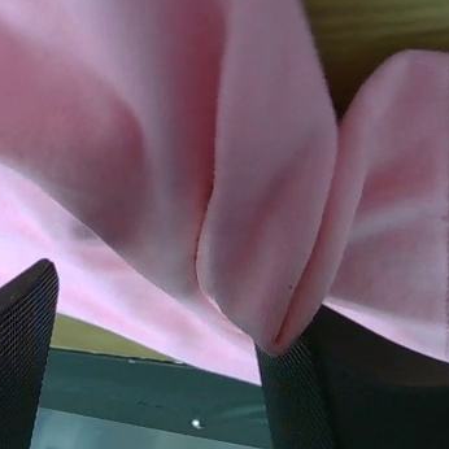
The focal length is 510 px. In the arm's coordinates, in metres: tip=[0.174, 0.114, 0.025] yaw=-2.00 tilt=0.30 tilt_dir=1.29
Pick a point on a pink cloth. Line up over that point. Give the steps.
Pink cloth: pixel (5, 77)
Going straight down, the gripper lands at: (151, 261)
Error right in the picture ≈ -0.032 m
Error up in the picture ≈ 0.059 m
Picture right, in the arm's axes = (cos(yaw), sin(yaw)) = (cos(-2.00), sin(-2.00)) = (-0.416, -0.909)
Picture up, in the arm's axes = (-sin(yaw), cos(yaw)) = (0.909, -0.416)
Move = error right × picture right + error up × picture up = -0.032 × (-0.416, -0.909) + 0.059 × (0.909, -0.416) = (0.067, 0.005) m
New position = tip + move = (0.174, 0.114) + (0.067, 0.005) = (0.241, 0.119) m
Length of the move = √(0.067² + 0.005²) = 0.067 m
Already lined up (within 0.02 m)? 0.067 ≥ 0.02, so no
